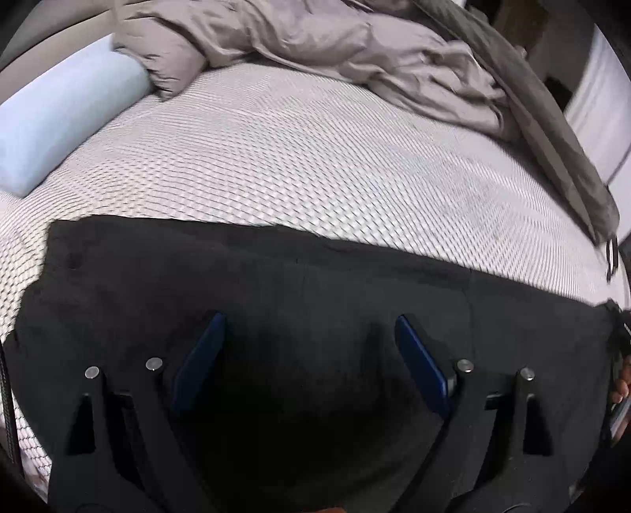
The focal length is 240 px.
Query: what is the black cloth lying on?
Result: it's lying on the white patterned surface of the bed.
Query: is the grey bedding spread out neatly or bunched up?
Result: it's bunched up and crumpled.
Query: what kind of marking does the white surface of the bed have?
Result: it has a fine, net-like pattern of dark lines all over it.
Query: How far off is the surface at [483, 244] from whoever took this picture? (Unit: centimeters) Reply in plain English.
Result: Around 26.9 cm.
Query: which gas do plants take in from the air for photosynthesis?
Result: carbon dioxide
Query: Estimate the camera's range to the crumpled grey duvet at [316, 43]. (Unit: centimeters) Reply in plain English.
Result: Around 41.5 cm.
Query: Depth check: is the surface at [139, 169] in front of the surface at [183, 107] from the camera's point of view?
Result: yes
Query: How far does the bed at [300, 166] lie from the point of view of this shot? (Unit: centimeters) Reply in plain English.
Result: I'd estimate 28.5 cm.
